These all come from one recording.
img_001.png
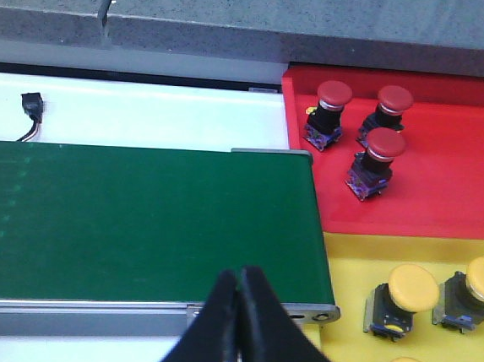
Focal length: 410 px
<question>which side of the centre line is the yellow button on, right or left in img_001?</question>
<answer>right</answer>
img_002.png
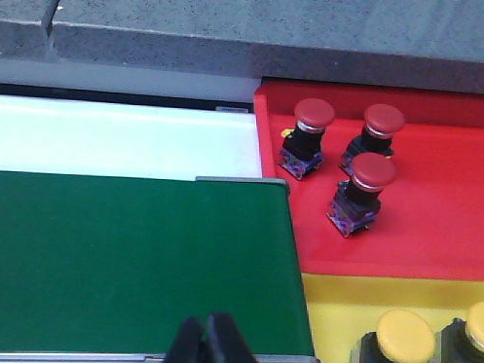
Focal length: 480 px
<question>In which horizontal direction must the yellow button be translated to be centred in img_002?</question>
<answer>left</answer>
